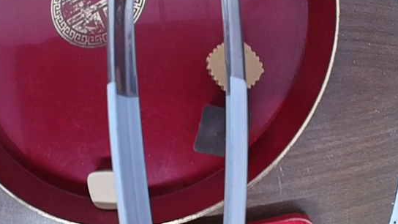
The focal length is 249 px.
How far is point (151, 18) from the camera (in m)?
0.148
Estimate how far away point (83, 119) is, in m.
0.158
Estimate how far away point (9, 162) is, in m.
0.160
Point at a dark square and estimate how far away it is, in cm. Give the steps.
Location: (210, 130)
Edge pixels: (209, 154), (215, 105)
Size in the image = sqrt((215 - 209)^2 + (154 - 105)^2) = 49 px
Real size ≈ 2.7 cm
Depth = focal length * real size / size in the image = 249 * 2.7 / 49 = 13.7 cm
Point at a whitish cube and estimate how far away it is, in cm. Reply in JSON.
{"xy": [101, 189], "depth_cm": 15.1}
